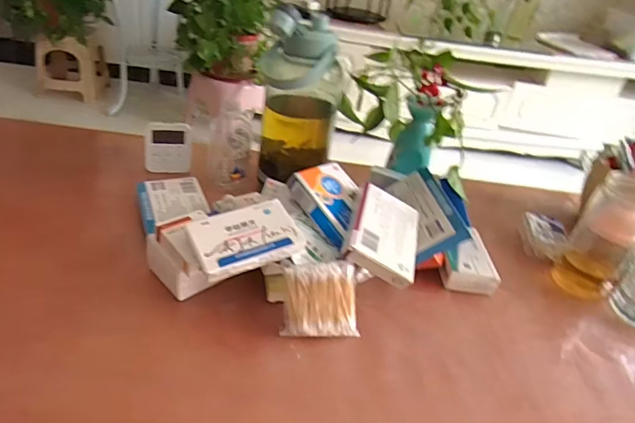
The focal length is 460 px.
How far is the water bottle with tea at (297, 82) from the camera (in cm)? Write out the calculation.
Opposite edges: (283, 3), (286, 181)
Actual span ≈ 26.1 cm
Apparent span = √((286 − 283)² + (181 − 3)²) = 178 px
Distance from the camera = focal length × actual span / apparent span = 460 × 26.1 / 178 = 67.4 cm
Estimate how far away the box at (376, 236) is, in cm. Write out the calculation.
Opposite edges: (402, 201), (374, 276)
Actual span ≈ 9.4 cm
Apparent span = √((402 − 374)² + (276 − 201)²) = 80 px
Distance from the camera = focal length × actual span / apparent span = 460 × 9.4 / 80 = 54.0 cm
